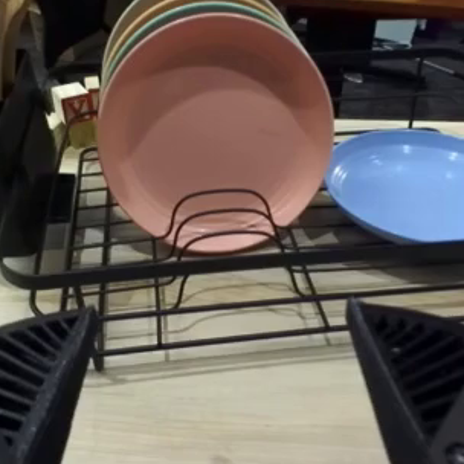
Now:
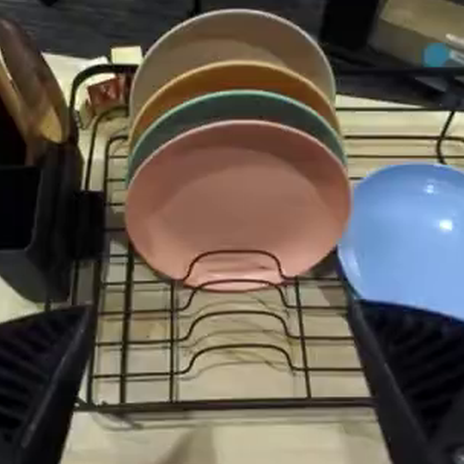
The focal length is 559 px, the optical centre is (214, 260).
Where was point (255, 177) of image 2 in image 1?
[229, 103]
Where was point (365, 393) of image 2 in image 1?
hidden
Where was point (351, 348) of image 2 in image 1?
[363, 289]
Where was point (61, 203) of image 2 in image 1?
[29, 140]
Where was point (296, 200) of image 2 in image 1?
[275, 129]
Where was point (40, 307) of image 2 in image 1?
[3, 282]
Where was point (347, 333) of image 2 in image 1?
[355, 278]
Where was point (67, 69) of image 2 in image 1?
hidden
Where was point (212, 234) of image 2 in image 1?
[192, 180]
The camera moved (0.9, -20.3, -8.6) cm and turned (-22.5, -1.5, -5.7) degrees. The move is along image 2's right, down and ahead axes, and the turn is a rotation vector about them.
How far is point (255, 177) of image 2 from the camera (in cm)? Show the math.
Same point in image 1: (229, 103)
Lens distortion: small
Without the rotation = (229, 103) rotated by (22.5, 1.5, 5.7) degrees = (281, -176)
Shift in y = -176 - 177 = -353 px
Pixels from centre = -176 - 260 = -436 px
Depth = (focal length * move down - pixels from centre * move ahead) / shift = (559 * (-20.3) - (-436) * (-8.6)) / (-353) = (-11347.7 - 3749.6) / (-353) = -15097.3 / (-353) = 42.8 cm
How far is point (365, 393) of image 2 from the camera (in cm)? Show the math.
Same point in image 1: hidden, so can't triangulate
Estimated depth ≈ 46.0 cm
